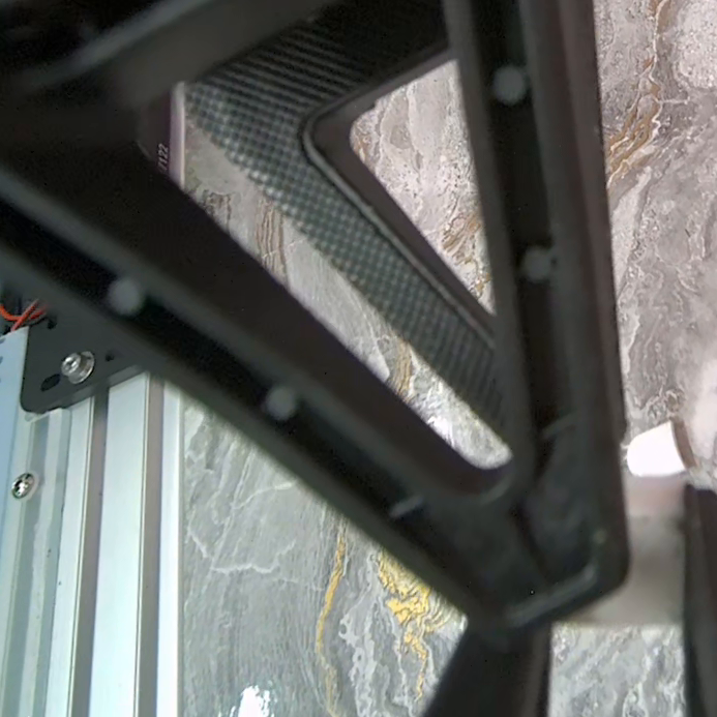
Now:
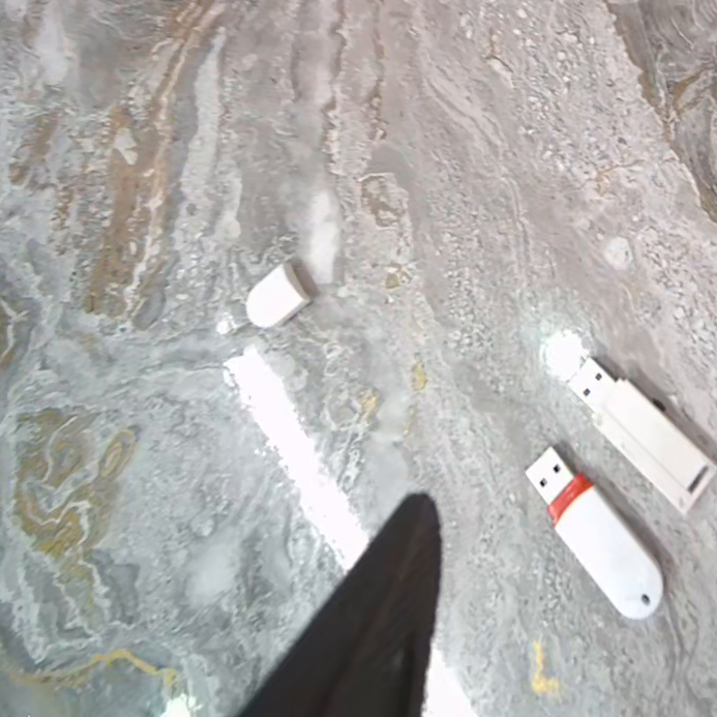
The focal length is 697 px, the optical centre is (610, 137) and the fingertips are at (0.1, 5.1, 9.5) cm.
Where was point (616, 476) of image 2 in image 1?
out of view
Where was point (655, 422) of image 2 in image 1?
out of view
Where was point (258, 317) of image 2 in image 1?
[633, 465]
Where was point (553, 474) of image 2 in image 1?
out of view
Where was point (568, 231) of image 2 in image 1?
out of view
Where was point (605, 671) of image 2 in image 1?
out of view
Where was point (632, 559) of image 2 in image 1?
out of view
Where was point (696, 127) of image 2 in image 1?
out of view
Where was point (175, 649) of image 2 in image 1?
out of view
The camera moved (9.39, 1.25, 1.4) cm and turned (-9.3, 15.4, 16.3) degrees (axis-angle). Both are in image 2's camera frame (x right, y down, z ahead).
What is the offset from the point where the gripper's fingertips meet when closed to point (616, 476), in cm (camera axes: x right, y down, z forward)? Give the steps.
In image 1: out of view, so can't triangulate
Depth ≈ 23.5 cm
Right of the camera ≈ 0.2 cm
Down from the camera ≈ 10.7 cm
Offset = (right, down, depth) - fingertips = (0.2, 10.7, 23.5) - (0.1, 5.1, 9.5) = (0.1, 5.6, 14.0) cm
Between the fingers? no
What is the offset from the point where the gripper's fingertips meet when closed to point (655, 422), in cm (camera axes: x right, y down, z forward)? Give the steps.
In image 1: out of view, so can't triangulate
Depth ≈ 23.1 cm
Right of the camera ≈ 1.5 cm
Down from the camera ≈ 8.8 cm
Offset = (right, down, depth) - fingertips = (1.5, 8.8, 23.1) - (0.1, 5.1, 9.5) = (1.4, 3.7, 13.6) cm
Between the fingers? no
